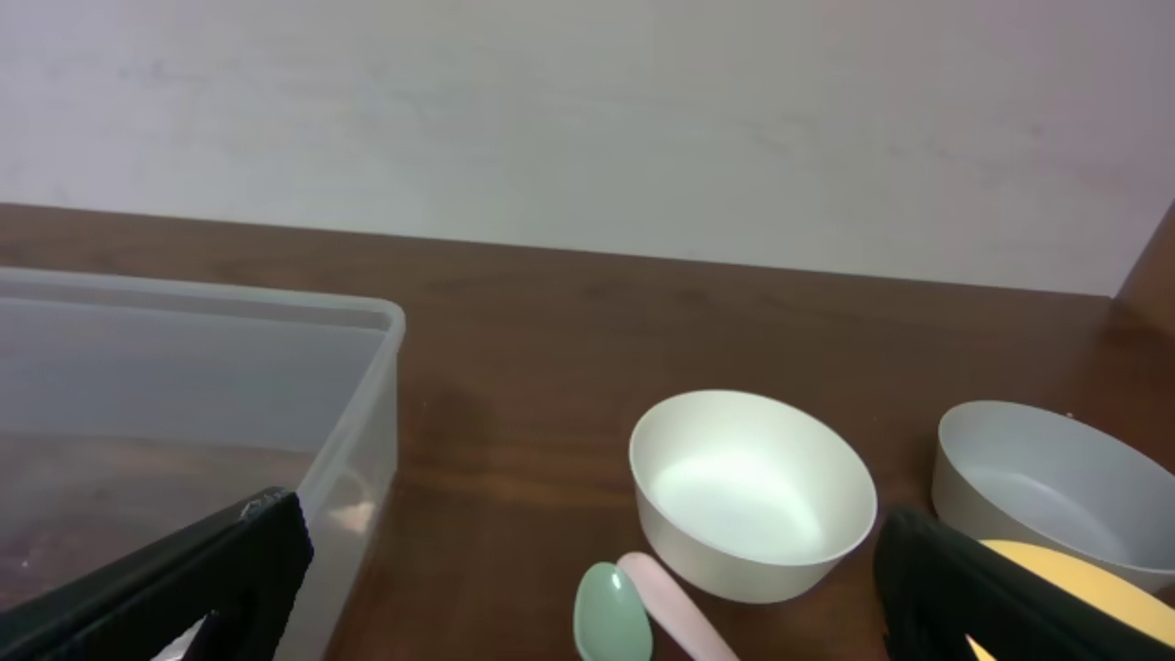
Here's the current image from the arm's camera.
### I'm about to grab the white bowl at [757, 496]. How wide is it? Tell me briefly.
The white bowl at [757, 496]: about 0.117 m.

